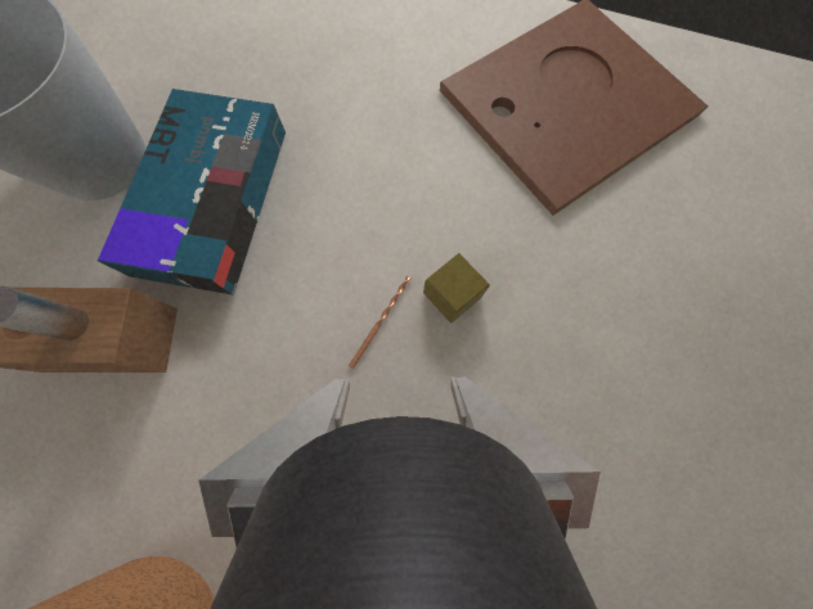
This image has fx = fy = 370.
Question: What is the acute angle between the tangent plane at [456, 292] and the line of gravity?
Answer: 90°

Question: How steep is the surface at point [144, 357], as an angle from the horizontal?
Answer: 90°

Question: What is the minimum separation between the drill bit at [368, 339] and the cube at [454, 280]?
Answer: 1.0 cm

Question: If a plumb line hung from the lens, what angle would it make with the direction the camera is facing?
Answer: 16°

